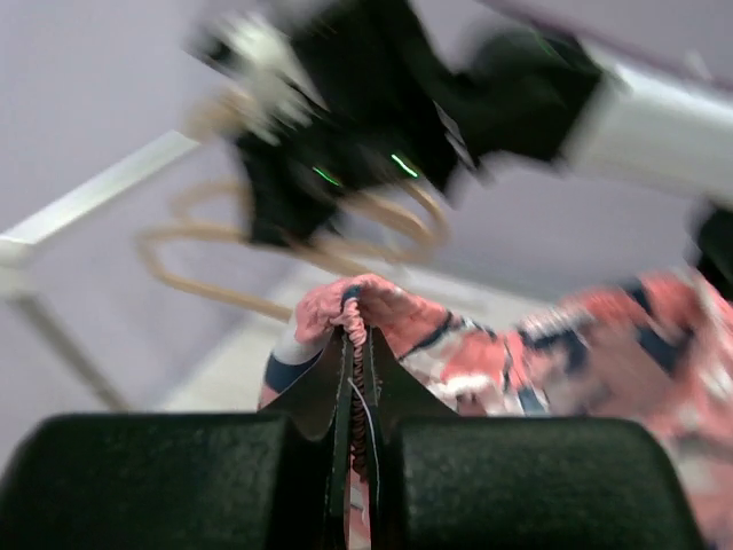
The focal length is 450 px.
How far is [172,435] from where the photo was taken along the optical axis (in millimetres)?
34

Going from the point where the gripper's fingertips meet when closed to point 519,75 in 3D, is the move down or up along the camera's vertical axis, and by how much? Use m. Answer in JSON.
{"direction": "up", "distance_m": 0.122}

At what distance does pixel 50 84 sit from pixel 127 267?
28.3 cm

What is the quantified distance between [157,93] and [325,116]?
0.556 m

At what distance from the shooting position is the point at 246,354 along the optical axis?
86.1 centimetres

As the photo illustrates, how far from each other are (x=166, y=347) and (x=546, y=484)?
2.969 feet

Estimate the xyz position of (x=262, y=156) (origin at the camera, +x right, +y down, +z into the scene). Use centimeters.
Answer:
(-7.1, -8.3, 30.2)

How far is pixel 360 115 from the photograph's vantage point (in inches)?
9.87

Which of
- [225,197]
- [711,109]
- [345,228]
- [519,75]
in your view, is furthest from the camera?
[345,228]

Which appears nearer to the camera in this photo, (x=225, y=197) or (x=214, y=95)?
(x=214, y=95)

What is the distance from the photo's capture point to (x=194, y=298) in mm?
862

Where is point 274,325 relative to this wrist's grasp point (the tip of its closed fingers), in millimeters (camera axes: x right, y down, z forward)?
(-187, 75, 752)

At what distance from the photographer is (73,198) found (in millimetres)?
422

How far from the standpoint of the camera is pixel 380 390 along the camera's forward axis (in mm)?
90

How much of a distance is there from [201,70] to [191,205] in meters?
0.230

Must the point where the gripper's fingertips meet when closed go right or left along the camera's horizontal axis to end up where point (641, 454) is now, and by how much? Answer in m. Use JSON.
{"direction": "right", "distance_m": 0.022}

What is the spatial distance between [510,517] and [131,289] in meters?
0.827

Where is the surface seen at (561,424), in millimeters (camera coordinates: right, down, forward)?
(15, 11, 35)

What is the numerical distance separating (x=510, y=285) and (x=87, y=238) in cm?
72.9

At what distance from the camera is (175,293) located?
2.707 ft

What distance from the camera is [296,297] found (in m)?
0.951

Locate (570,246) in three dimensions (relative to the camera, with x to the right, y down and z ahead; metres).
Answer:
(0.377, -0.060, 0.826)

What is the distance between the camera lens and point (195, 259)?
2.762 ft

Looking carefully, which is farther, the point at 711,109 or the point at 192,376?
the point at 192,376

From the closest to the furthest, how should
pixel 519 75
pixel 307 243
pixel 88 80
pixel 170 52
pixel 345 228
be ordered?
pixel 519 75, pixel 307 243, pixel 88 80, pixel 170 52, pixel 345 228

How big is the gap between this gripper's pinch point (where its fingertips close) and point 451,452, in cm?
11.6

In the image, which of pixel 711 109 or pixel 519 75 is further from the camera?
pixel 711 109
